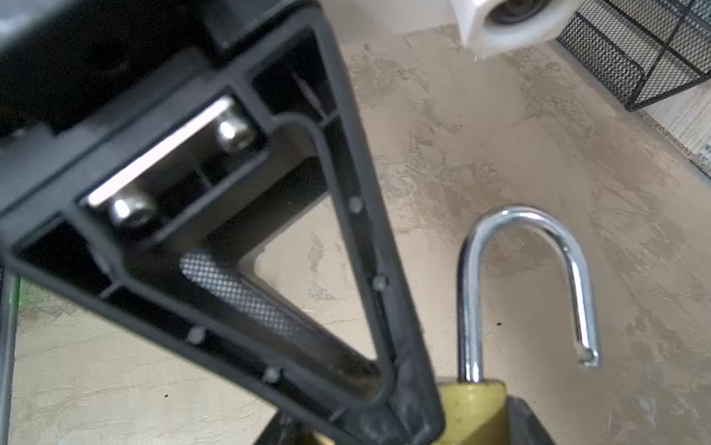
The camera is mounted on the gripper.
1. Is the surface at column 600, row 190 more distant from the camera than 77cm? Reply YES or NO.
NO
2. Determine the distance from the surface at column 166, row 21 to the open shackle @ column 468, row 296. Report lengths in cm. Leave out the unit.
8.4
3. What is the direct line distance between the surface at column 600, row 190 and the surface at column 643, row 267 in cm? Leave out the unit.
9.4
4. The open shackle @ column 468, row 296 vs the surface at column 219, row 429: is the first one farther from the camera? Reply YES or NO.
NO
